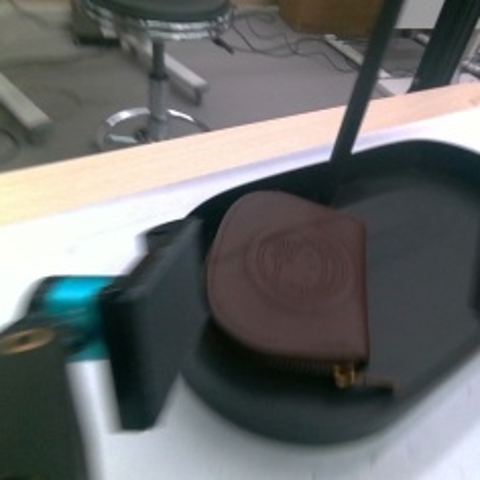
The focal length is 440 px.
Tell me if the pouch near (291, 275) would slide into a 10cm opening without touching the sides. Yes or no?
yes
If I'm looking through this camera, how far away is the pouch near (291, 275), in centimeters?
22.5
